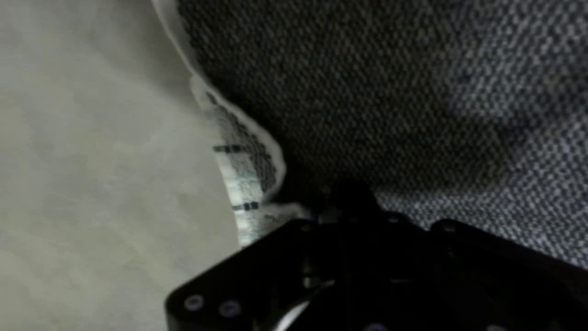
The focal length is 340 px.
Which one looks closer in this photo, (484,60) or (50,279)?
(484,60)

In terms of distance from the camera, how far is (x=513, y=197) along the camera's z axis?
152 millimetres

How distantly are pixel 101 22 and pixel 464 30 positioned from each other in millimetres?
191

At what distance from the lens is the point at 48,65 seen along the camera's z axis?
0.22m

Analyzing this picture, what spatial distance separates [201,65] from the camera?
15.9cm

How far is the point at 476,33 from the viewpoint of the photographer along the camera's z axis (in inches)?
5.10

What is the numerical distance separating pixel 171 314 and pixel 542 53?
0.494 ft

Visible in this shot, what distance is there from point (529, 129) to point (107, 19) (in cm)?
22.1

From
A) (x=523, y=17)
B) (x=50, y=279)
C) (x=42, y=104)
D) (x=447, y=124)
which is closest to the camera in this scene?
(x=523, y=17)

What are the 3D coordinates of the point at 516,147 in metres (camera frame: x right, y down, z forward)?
(0.093, -0.008, 0.141)

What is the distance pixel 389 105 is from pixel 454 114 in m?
0.03

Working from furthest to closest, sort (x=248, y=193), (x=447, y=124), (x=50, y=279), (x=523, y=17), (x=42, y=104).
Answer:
(x=50, y=279) → (x=42, y=104) → (x=248, y=193) → (x=447, y=124) → (x=523, y=17)

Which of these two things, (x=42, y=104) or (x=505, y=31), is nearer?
(x=505, y=31)

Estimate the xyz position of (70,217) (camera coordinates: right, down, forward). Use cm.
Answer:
(-19.4, 4.3, 29.3)

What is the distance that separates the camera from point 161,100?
0.690 feet

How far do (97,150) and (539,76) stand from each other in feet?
0.87

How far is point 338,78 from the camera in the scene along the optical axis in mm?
151

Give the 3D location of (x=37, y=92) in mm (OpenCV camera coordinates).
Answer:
(-178, -52, 234)

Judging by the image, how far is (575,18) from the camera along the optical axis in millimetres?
118

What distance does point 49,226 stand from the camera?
308 millimetres

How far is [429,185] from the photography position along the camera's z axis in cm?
16.3

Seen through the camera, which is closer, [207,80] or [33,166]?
[207,80]

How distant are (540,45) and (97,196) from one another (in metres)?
0.30
